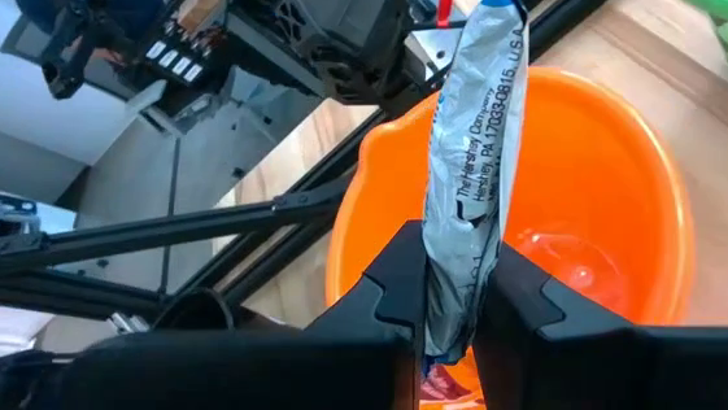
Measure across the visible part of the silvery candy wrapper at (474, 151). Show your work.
Physical size ≈ 1.6 cm
Edges: (430, 144), (516, 159)
Size in the image = sqrt((516 - 430)^2 + (159 - 144)^2) = 87 px
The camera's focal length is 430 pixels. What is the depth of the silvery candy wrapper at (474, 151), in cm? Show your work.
Depth = focal length * physical size / size in the image = 430 * 1.6 / 87 = 7.9 cm
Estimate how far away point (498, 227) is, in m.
0.078
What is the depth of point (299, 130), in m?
0.569
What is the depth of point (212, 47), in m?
1.518
